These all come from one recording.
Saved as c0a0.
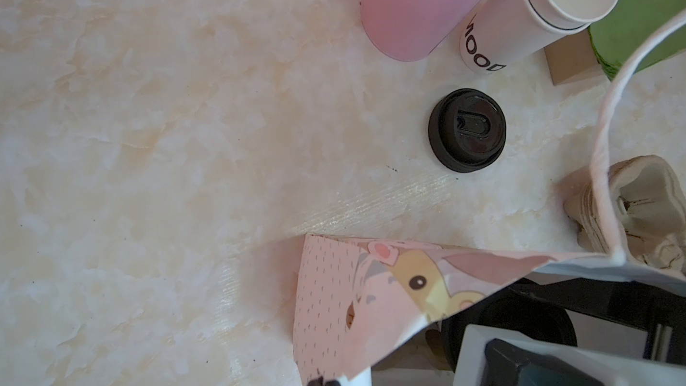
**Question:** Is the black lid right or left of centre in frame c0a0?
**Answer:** right

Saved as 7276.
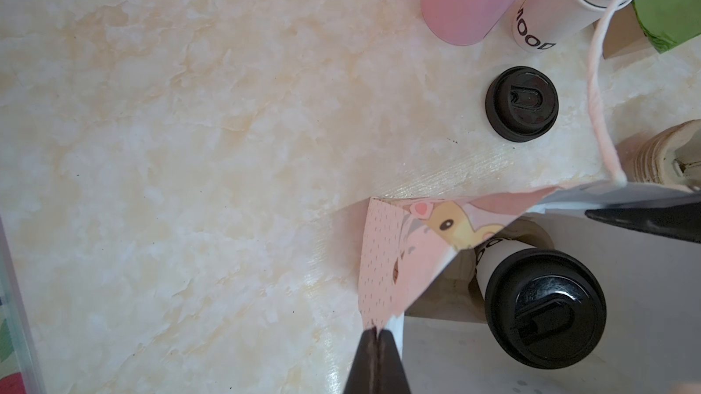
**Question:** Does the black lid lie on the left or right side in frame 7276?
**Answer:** right

